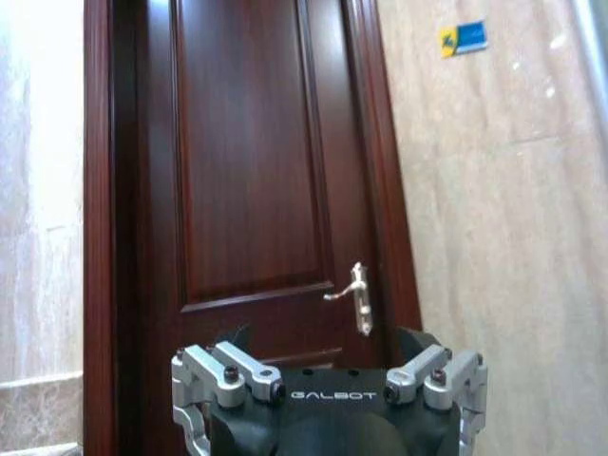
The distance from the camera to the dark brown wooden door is 93.6 cm.
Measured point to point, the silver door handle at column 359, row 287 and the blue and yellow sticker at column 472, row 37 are 60.8 cm apart.
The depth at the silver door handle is 86.1 cm.
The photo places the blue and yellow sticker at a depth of 85.6 cm.
